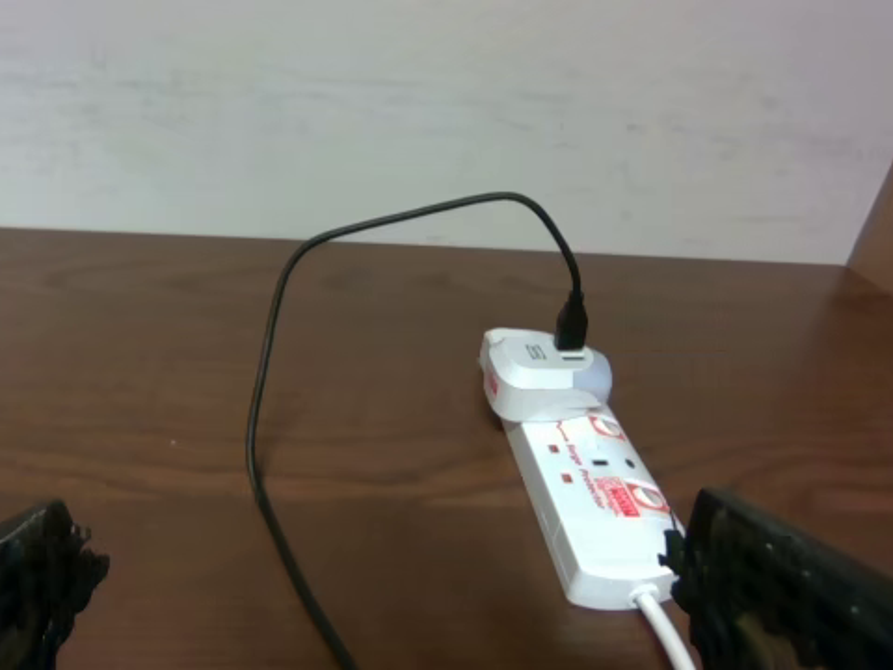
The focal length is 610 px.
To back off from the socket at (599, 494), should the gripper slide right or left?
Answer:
left
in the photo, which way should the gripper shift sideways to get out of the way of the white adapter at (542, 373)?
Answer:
left
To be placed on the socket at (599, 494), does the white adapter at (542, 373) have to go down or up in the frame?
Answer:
down
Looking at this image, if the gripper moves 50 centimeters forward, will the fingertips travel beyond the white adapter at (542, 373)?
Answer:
yep
